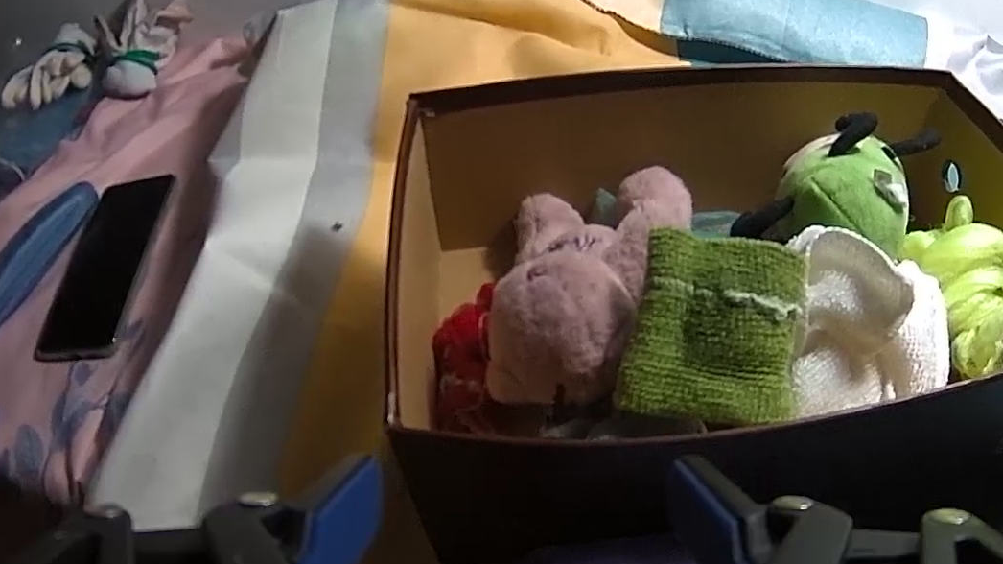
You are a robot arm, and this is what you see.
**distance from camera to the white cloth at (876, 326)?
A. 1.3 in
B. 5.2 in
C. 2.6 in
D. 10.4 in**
D

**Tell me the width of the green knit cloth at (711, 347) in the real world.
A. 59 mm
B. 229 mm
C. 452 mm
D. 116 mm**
A

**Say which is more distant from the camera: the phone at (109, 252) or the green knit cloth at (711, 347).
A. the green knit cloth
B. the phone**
B

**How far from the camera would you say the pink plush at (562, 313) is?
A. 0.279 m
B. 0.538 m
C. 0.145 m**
A

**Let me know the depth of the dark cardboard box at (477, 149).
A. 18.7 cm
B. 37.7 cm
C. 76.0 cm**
B

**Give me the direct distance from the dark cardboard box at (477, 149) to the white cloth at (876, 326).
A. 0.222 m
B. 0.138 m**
A

